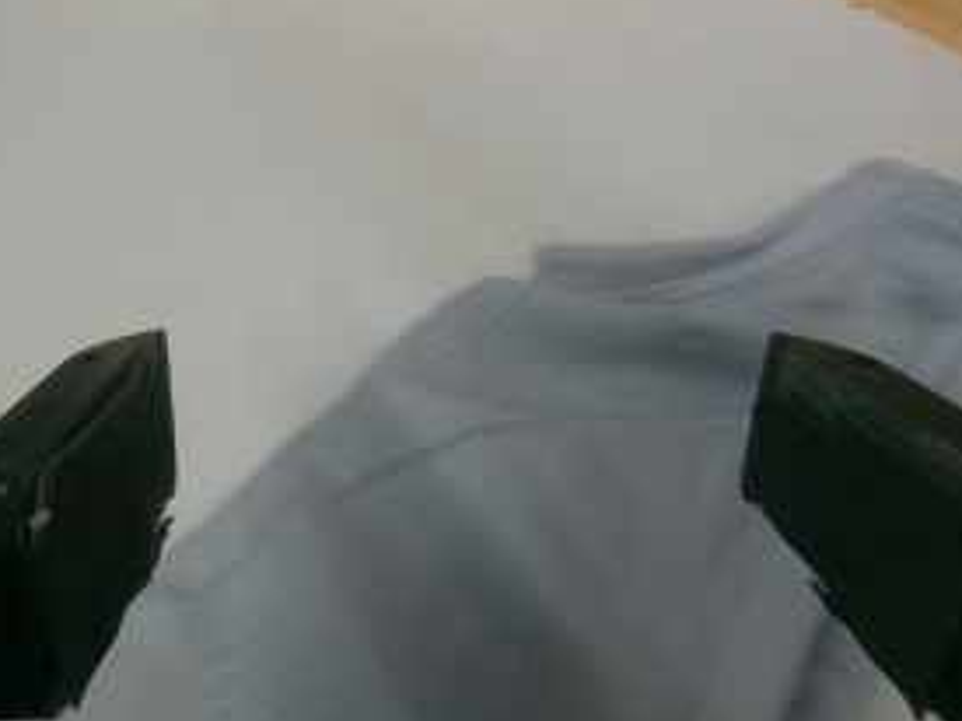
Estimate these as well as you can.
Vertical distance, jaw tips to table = 4 in
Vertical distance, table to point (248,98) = 0 in
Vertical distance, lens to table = 7 in
